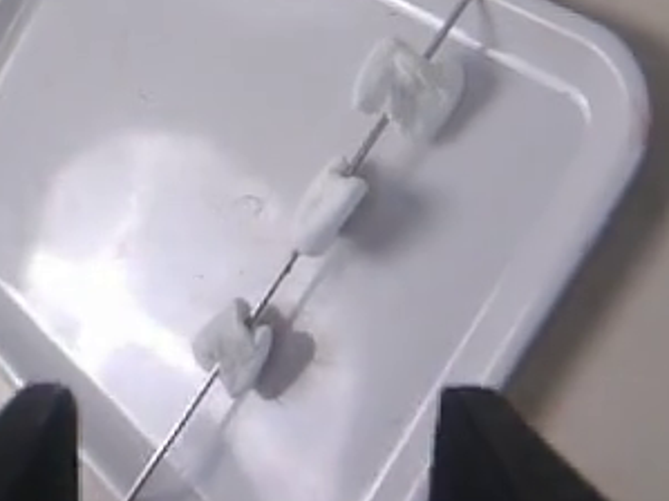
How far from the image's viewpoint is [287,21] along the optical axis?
355 millimetres

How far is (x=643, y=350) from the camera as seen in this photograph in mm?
280

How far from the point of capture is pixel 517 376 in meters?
0.295

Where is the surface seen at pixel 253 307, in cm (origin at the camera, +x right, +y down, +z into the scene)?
(-2.5, 1.7, 34.0)

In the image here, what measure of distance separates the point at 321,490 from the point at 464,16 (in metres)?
0.141

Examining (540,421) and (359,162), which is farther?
(359,162)

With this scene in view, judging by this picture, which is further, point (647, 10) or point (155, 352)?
point (155, 352)

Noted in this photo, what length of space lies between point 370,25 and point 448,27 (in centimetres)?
2.9

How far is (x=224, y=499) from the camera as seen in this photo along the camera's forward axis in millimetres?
334

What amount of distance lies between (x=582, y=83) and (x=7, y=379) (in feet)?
0.743

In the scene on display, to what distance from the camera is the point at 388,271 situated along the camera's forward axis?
12.54 inches

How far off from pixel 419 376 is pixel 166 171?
11.9 cm

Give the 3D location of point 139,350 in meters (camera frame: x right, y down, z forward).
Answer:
(-0.064, 0.033, 0.363)

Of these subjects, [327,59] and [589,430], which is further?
[327,59]

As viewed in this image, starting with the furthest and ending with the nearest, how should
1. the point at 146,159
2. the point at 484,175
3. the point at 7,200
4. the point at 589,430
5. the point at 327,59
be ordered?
1. the point at 7,200
2. the point at 146,159
3. the point at 327,59
4. the point at 484,175
5. the point at 589,430

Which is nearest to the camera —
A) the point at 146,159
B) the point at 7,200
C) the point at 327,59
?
the point at 327,59

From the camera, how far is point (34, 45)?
42.0cm

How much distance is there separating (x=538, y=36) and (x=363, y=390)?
0.109m

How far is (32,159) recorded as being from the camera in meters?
0.408

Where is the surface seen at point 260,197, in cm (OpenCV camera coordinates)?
(-2.3, -1.7, 34.7)

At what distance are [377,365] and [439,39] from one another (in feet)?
0.314

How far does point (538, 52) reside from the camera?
30.2cm

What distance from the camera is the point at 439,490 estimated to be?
0.382 feet
